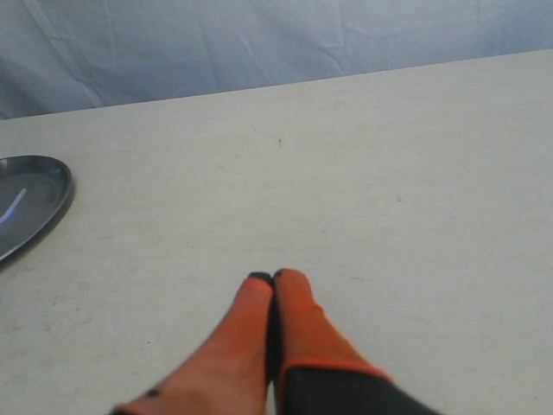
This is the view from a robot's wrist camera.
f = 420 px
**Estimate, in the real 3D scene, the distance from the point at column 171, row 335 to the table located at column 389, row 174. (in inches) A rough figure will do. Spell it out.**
ten inches

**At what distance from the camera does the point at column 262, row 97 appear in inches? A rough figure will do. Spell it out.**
twenty-five inches

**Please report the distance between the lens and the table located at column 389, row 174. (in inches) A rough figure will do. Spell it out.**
seventeen inches

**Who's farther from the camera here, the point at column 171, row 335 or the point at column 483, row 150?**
the point at column 483, row 150

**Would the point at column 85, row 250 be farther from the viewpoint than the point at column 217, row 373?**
yes

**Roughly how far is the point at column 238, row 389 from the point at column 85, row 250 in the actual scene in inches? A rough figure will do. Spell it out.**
sixteen inches

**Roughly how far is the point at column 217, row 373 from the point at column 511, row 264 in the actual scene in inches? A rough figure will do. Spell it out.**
twelve inches

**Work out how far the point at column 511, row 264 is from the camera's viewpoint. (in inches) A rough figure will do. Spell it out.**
twelve inches

